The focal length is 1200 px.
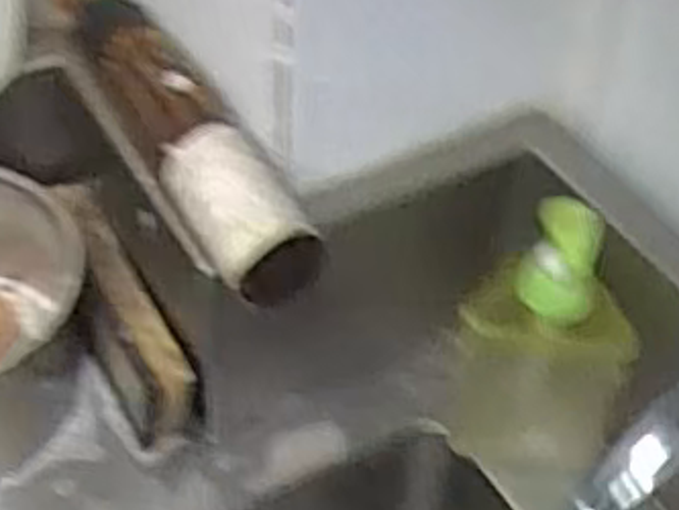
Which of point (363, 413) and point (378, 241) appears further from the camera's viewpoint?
point (363, 413)

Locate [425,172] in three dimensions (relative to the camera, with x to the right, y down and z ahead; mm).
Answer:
(48, -47, 691)

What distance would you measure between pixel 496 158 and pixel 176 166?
0.190 meters

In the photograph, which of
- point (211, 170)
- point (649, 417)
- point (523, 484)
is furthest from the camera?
point (523, 484)

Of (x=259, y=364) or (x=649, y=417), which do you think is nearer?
(x=649, y=417)

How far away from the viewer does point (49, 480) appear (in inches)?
27.58

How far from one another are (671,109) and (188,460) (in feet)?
1.114

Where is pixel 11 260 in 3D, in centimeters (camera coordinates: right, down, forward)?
(-21.8, 0.3, 78.6)

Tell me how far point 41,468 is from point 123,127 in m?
0.208

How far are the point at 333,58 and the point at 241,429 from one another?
0.236 m

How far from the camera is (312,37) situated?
67.2 cm

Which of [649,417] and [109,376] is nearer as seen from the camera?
[649,417]

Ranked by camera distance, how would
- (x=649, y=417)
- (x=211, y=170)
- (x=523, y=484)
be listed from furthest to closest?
(x=523, y=484)
(x=211, y=170)
(x=649, y=417)

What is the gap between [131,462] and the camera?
71.5cm

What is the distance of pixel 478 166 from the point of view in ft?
2.287

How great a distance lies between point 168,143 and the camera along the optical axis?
24.89 inches

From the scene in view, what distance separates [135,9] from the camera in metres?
0.740

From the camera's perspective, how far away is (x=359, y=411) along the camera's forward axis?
0.754 metres

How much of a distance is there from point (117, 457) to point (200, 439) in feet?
0.172

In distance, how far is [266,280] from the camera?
0.574m

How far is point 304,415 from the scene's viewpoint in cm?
74.9

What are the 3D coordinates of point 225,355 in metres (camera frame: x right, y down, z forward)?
(-0.068, 0.060, 0.716)

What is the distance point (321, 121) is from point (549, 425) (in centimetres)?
22.3
